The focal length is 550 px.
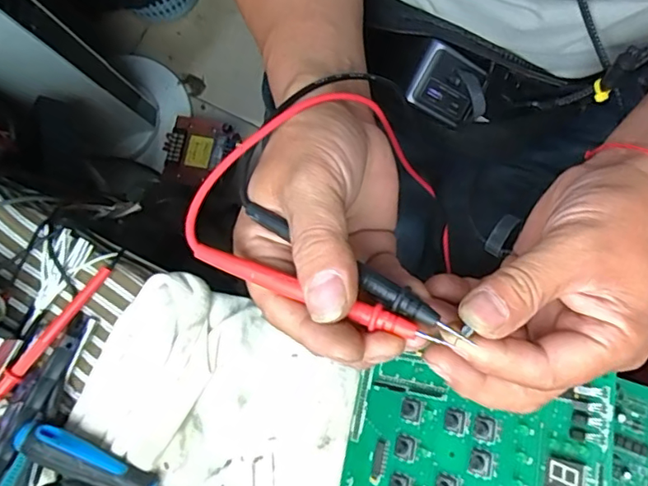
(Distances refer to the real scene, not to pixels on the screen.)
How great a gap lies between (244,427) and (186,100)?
2.875 feet

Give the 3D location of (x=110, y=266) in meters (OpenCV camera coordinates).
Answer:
(-0.157, 0.015, 0.425)

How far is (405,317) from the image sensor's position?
22.5 centimetres

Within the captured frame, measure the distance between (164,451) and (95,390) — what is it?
6.8 centimetres

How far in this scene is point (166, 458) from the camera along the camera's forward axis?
15.26 inches

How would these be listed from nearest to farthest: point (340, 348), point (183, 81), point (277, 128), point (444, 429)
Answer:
point (340, 348) < point (277, 128) < point (444, 429) < point (183, 81)

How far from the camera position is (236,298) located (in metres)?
0.420

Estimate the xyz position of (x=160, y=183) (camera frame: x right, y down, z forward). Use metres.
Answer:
(-0.278, -0.106, 0.963)

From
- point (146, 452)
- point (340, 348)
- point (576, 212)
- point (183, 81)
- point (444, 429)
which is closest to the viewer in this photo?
point (340, 348)

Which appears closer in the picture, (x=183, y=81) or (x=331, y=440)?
(x=331, y=440)

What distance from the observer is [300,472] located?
0.390 m

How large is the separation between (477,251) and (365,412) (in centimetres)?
22.1

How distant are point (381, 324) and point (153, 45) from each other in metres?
1.098

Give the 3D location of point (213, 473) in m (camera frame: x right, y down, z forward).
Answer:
(-0.071, 0.149, 0.392)

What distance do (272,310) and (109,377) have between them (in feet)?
0.723

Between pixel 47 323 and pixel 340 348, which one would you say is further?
pixel 47 323

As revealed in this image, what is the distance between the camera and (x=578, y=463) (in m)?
0.296

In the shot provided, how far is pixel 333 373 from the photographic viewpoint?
15.92 inches

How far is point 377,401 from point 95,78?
0.783 meters

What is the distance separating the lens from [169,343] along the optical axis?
39.3 cm

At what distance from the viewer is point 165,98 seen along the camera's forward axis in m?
1.126

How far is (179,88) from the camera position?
1.132 m

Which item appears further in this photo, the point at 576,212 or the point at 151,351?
the point at 151,351
